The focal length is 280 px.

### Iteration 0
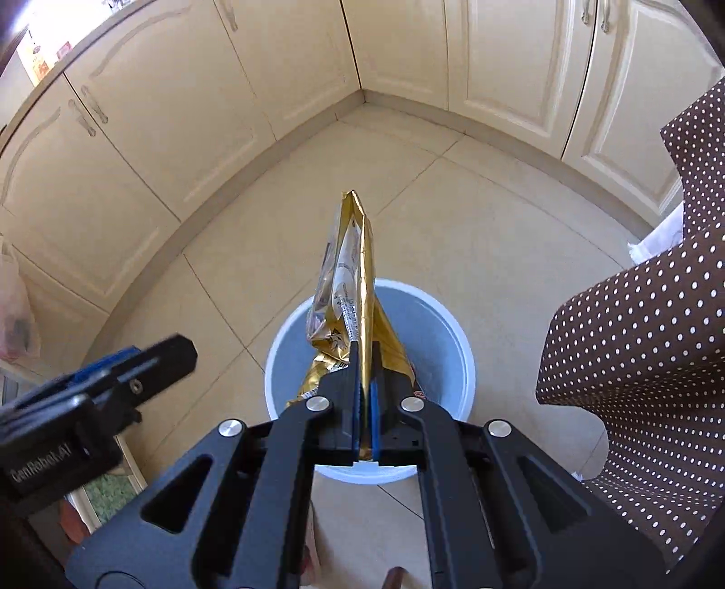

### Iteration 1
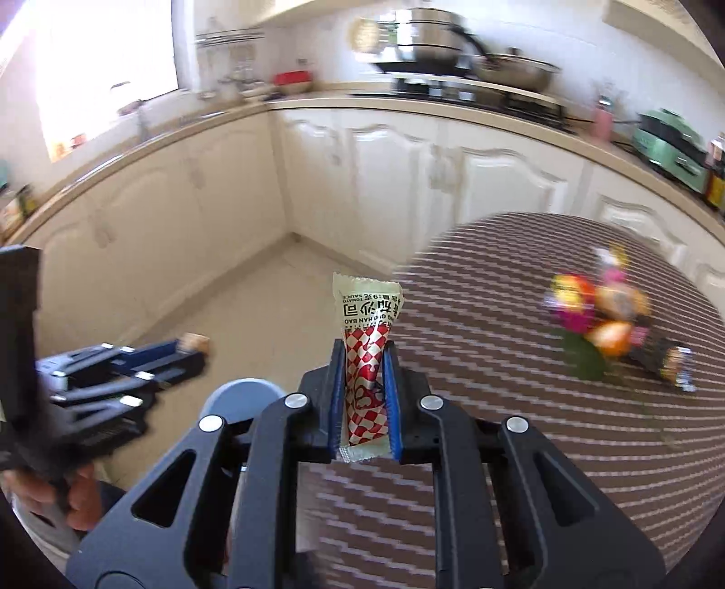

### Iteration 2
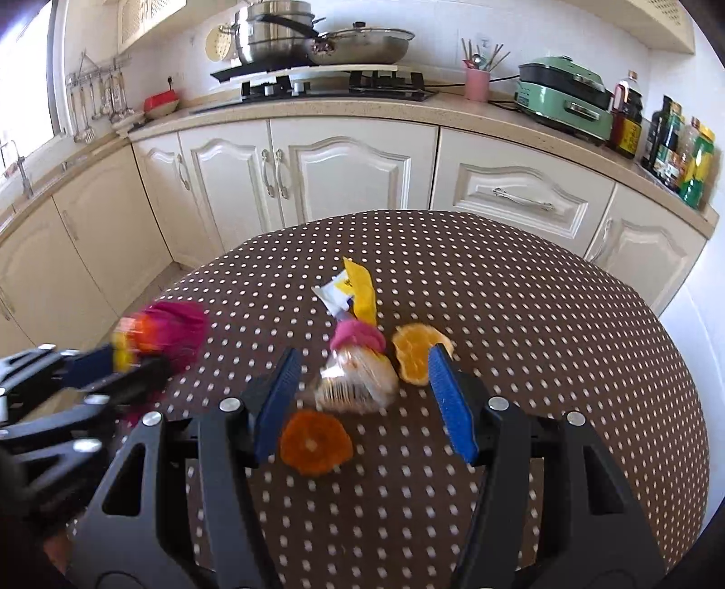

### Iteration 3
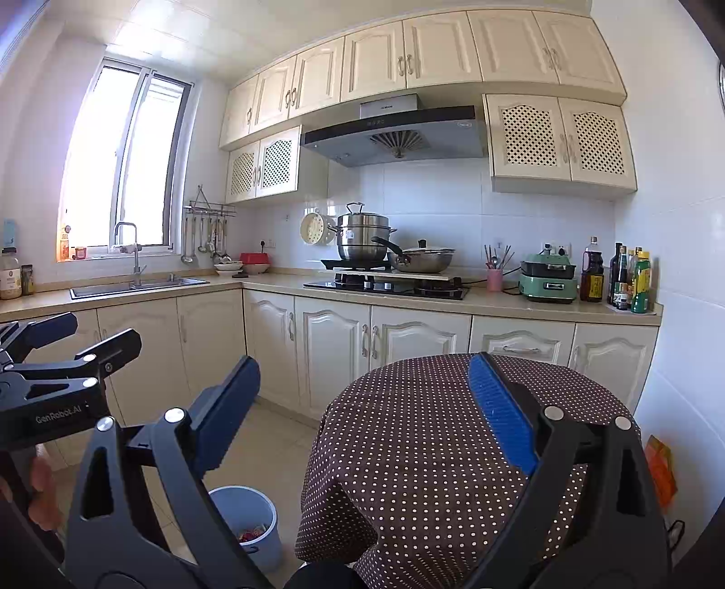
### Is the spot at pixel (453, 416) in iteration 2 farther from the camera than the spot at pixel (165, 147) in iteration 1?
No

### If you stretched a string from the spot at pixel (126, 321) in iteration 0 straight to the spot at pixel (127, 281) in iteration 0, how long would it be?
18.1 centimetres

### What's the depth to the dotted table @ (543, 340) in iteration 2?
17.2 centimetres

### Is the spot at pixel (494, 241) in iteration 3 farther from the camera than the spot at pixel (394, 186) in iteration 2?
Yes

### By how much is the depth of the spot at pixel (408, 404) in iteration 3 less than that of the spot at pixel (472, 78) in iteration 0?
17.1 centimetres

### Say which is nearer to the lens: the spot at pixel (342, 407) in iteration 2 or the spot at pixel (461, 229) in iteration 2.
The spot at pixel (342, 407) in iteration 2

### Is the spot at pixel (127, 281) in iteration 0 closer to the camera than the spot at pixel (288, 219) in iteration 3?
Yes

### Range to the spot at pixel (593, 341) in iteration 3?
73.5 centimetres

